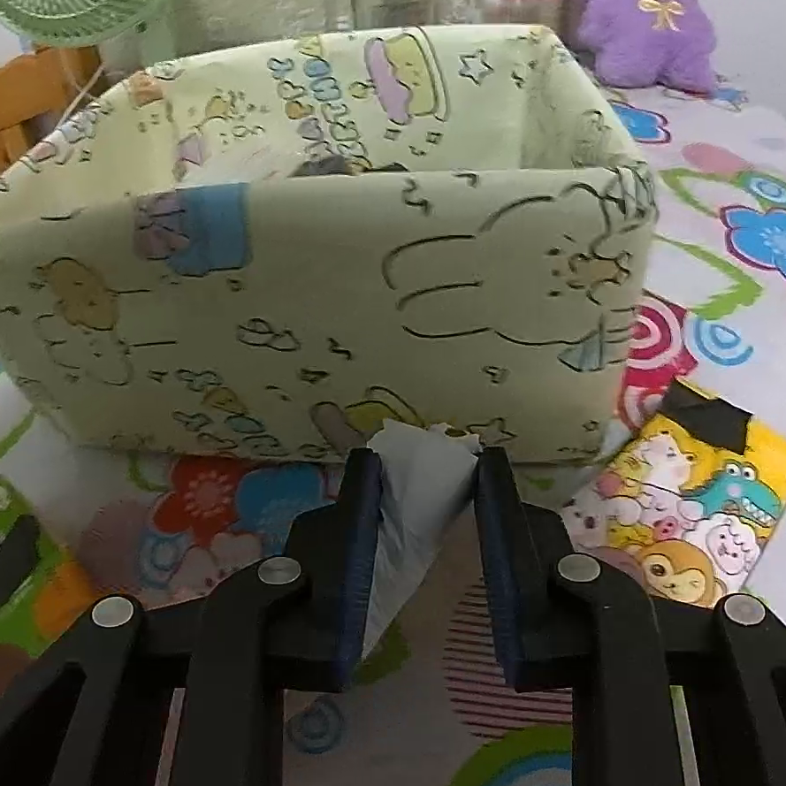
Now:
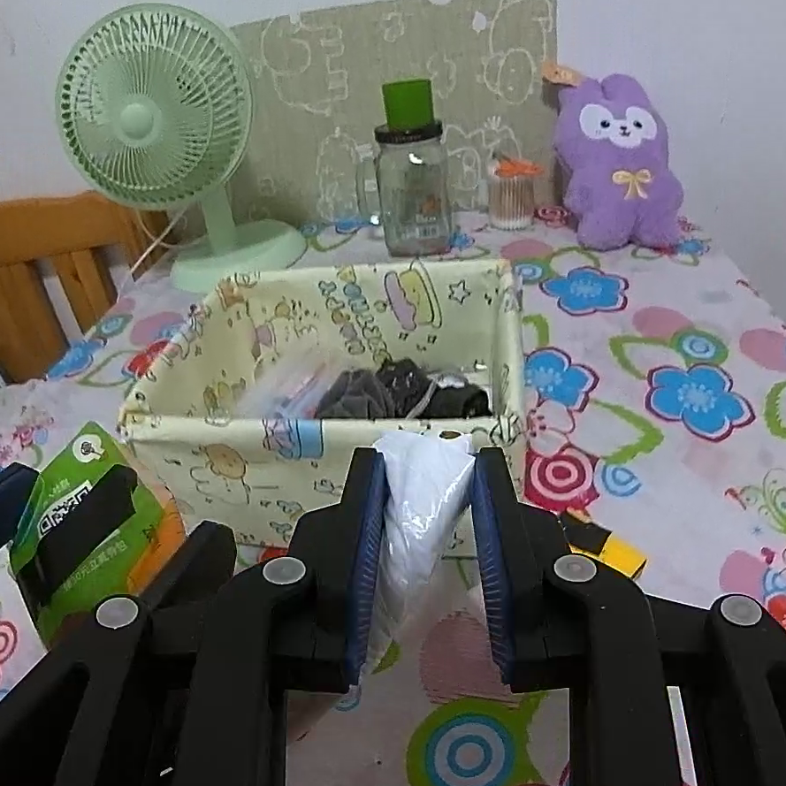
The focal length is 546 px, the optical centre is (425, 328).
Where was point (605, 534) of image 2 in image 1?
[743, 416]
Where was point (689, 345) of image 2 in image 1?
[757, 186]
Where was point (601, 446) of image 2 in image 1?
[686, 294]
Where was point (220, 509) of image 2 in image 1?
[92, 393]
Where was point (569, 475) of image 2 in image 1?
[650, 334]
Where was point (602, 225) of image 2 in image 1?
[627, 57]
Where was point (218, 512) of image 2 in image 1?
[90, 399]
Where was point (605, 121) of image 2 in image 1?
out of view
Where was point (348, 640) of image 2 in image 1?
on the gripper
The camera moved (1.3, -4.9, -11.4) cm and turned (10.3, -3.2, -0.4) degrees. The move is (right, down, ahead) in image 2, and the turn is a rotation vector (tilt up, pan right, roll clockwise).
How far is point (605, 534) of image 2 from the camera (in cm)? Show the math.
Same point in image 1: (743, 416)
Lens distortion: too large to triangulate
Depth ≈ 24.0 cm
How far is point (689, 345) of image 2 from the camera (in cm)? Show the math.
Same point in image 1: (757, 186)
Lens distortion: too large to triangulate
Depth ≈ 40.2 cm
